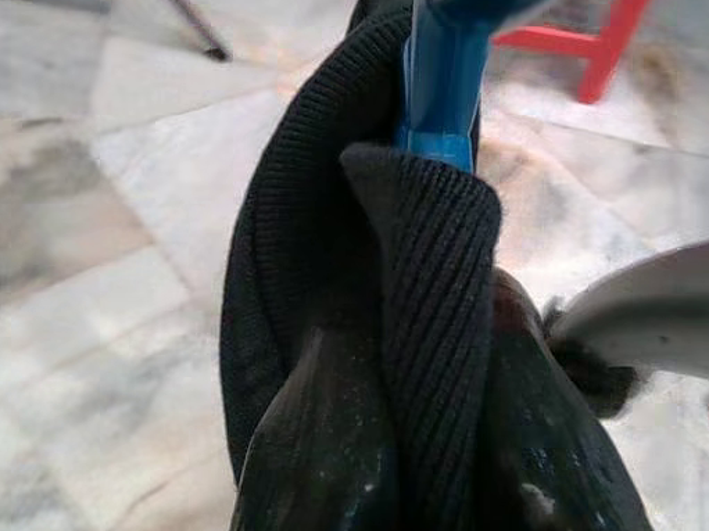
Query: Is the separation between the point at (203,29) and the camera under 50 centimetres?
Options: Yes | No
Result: No
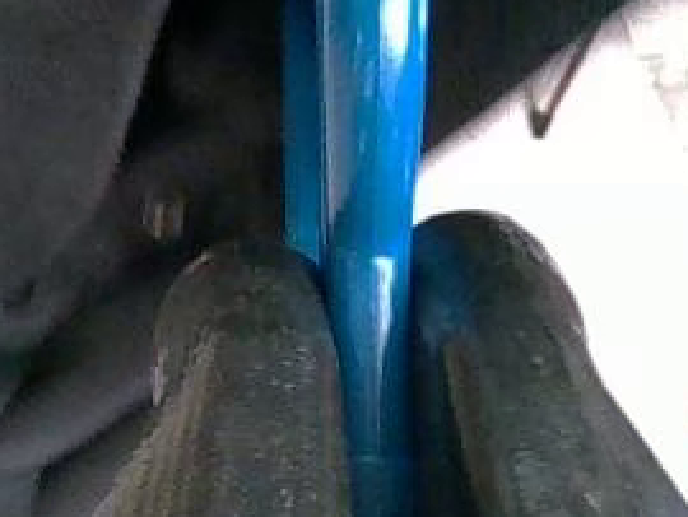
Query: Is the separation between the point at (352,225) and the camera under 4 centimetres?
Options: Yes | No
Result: No
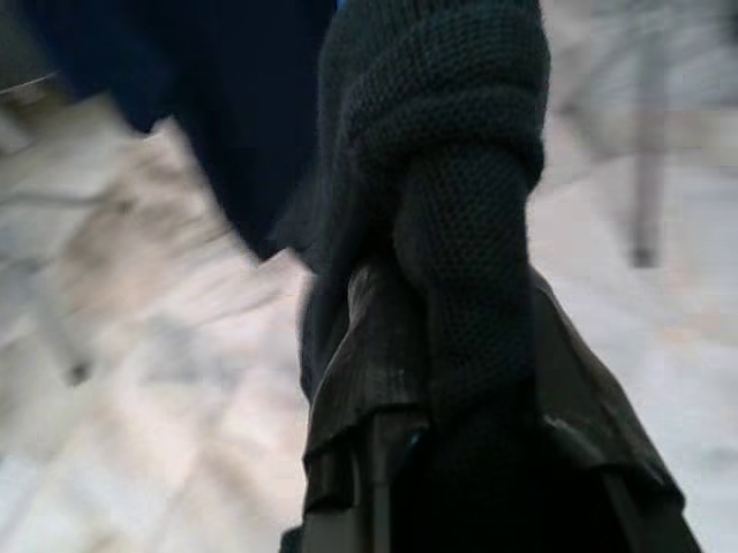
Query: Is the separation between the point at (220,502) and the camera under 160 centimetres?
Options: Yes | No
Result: Yes
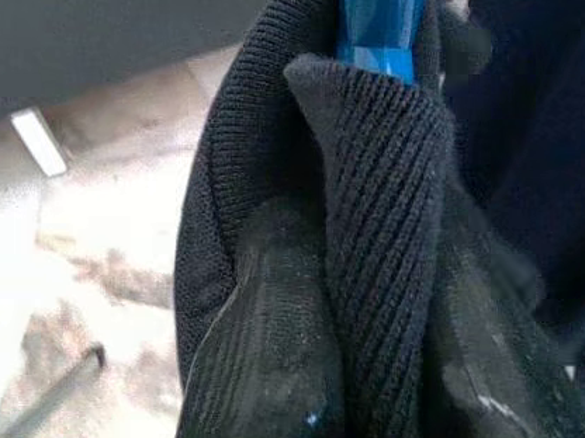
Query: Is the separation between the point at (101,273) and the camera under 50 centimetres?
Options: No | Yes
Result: No
